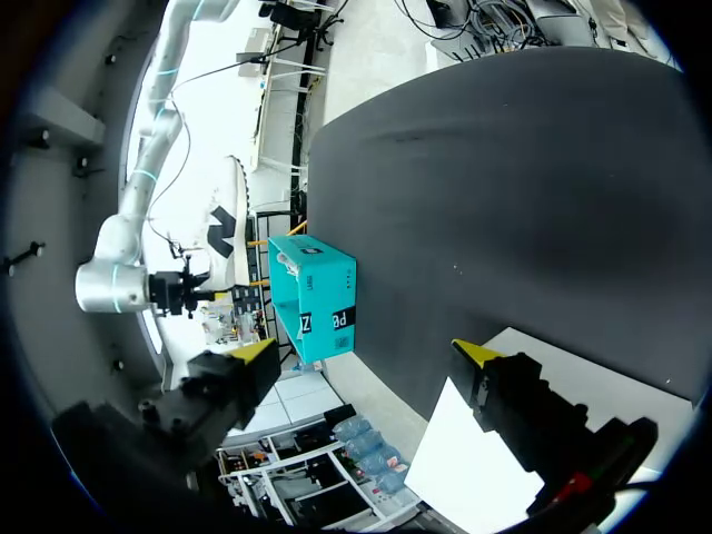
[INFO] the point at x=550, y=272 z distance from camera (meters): 0.22
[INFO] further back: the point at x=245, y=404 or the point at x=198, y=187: point at x=198, y=187
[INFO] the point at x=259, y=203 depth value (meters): 3.00
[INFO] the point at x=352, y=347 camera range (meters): 0.67
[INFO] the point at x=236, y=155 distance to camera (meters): 2.64
